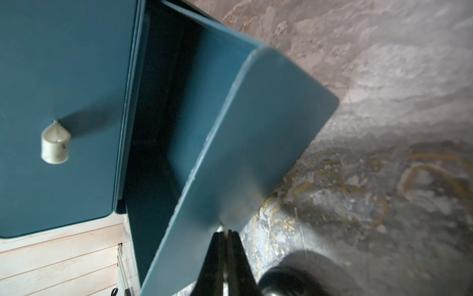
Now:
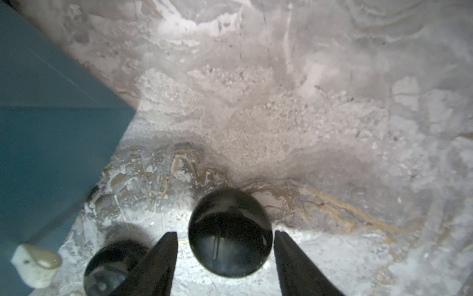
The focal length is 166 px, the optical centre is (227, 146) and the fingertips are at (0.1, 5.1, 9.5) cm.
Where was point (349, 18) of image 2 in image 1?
out of view
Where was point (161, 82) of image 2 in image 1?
[390, 58]
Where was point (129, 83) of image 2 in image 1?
[334, 74]
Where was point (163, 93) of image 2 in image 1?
[393, 71]
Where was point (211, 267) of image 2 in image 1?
out of view
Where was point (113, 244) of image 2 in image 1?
[286, 268]
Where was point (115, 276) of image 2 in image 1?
out of view
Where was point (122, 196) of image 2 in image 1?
[304, 211]
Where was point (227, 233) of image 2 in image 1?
out of view
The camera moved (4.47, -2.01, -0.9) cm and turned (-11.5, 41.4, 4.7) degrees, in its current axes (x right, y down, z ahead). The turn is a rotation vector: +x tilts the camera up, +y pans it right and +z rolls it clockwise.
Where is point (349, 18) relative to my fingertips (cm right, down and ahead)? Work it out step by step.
Same point in image 1: out of view, so can't triangulate
Depth ~ 8.1 cm
Right of the camera ~ 6.0 cm
Down from the camera ~ -5.8 cm
From the fingertips = (right, down, depth) - fingertips = (6.0, -5.8, 8.1) - (0.1, 5.1, 9.5) = (5.9, -10.9, -1.4) cm
Between the fingers? no
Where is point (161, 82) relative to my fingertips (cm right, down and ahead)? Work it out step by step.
Same point in image 1: (390, 58)
Lens distortion: small
Corrected for the turn = (390, 58) rotated by (11.5, -41.4, -4.7) degrees = (236, 39)
Disparity in x = 236 - 161 = 75 px
Pixels from centre = 236 - 227 = 9 px
Depth = (focal length * move right - pixels from centre * move ahead) / disparity = (166 * 4.47 - 9 * (-0.9)) / 75 = (742.02 - (-8.1)) / 75 = 750.12 / 75 = 10.0 cm
Right of the camera ~ -3.9 cm
Down from the camera ~ -3.6 cm
From the fingertips = (right, down, depth) - fingertips = (-3.9, -3.6, 10.0) - (0.1, 5.1, 9.5) = (-4.0, -8.7, 0.5) cm
Between the fingers? no
